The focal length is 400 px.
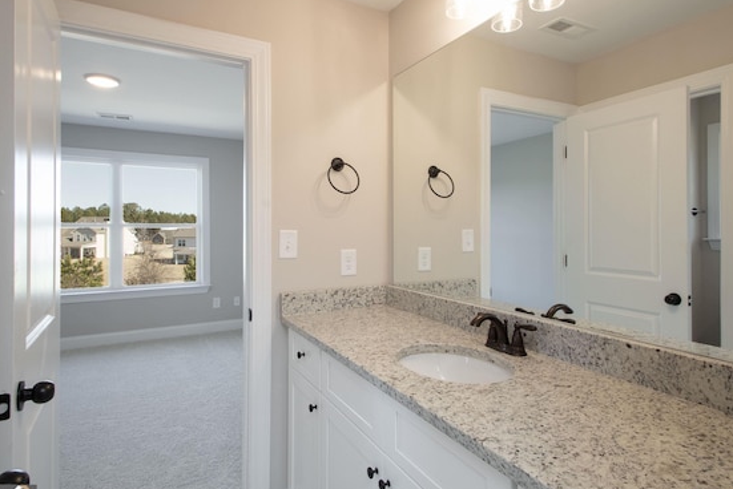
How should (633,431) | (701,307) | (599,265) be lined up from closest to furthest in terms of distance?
(633,431) < (701,307) < (599,265)

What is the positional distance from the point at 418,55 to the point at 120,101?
10.2ft

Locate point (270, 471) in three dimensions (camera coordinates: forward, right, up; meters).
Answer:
(1.83, -0.42, -0.99)

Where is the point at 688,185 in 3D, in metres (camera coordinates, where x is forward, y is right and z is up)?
(0.95, 0.78, 0.14)

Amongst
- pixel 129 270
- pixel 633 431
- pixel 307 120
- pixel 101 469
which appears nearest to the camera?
pixel 633 431

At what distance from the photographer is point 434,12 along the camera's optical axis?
68.7 inches

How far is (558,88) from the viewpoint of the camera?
1.27m

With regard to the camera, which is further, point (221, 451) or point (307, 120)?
point (221, 451)

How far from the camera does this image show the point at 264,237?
1.78 m

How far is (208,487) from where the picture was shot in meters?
2.10

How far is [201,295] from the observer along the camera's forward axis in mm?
5142

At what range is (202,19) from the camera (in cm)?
166

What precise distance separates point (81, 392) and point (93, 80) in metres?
2.44

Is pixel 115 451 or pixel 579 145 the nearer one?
pixel 579 145

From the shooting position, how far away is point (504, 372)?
1224 millimetres

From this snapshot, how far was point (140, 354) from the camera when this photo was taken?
14.1ft

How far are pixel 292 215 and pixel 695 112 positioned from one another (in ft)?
4.80

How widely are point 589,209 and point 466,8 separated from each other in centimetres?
91

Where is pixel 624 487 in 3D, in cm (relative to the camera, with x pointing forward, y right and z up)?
(62, 40, -37)

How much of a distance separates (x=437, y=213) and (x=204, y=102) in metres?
2.83

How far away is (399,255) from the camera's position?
2045mm

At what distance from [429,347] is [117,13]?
1.69 meters

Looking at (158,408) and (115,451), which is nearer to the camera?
(115,451)
